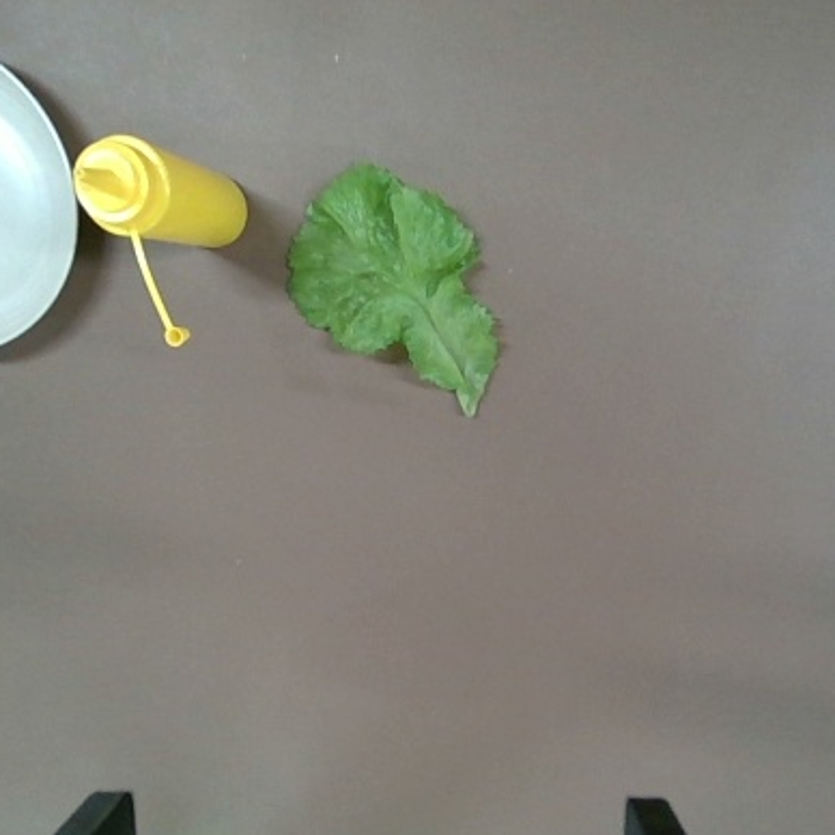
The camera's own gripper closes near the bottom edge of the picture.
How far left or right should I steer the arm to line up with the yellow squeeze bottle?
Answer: That's 13 cm to the left.
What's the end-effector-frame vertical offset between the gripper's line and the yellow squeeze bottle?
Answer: Offset is 19 cm up.
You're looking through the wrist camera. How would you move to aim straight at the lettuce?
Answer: Go 2 cm to the left and 18 cm up.
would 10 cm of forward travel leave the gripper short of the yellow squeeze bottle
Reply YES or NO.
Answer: YES
